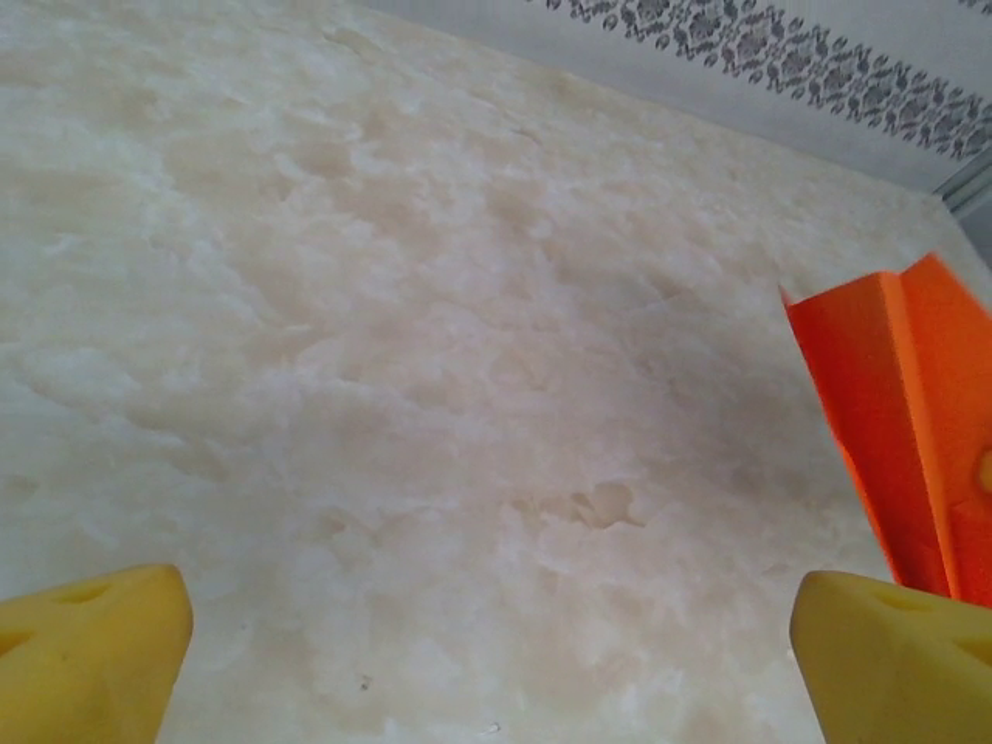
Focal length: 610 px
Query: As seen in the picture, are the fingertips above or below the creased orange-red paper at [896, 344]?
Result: In the picture, the fingertips are below the creased orange-red paper at [896, 344].
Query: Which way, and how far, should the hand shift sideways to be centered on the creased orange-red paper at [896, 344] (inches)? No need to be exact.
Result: Just about 6 inches to the right.
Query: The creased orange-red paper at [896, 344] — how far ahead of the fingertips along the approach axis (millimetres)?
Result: 144 millimetres along the approach axis.
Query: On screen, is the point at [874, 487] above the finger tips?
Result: Yes.
